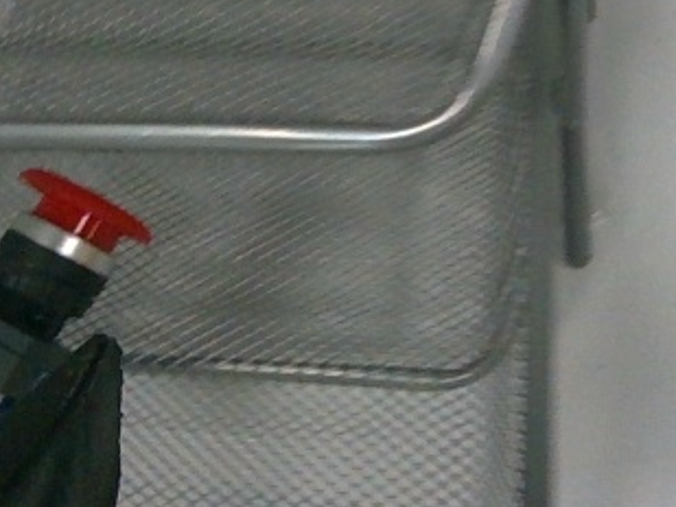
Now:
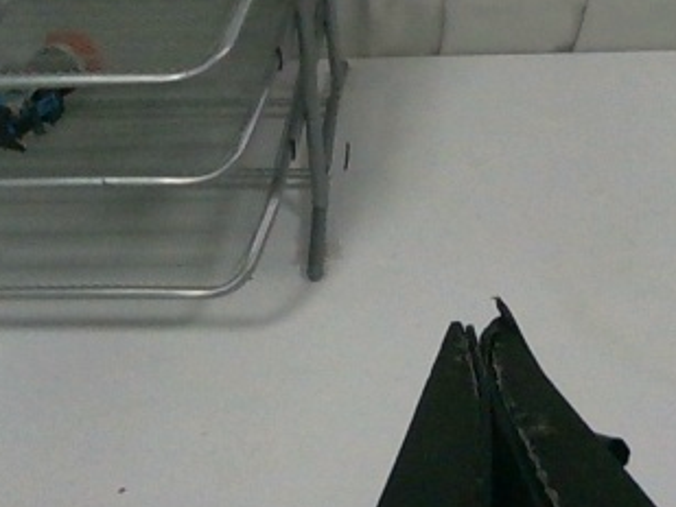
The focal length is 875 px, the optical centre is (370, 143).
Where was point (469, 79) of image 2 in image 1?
out of view
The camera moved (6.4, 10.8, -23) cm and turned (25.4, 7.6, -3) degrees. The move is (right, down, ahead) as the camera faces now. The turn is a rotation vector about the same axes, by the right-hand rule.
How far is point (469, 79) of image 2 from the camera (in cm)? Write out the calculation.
In image 1: out of view, so can't triangulate
Depth by eye ≈ 73.6 cm
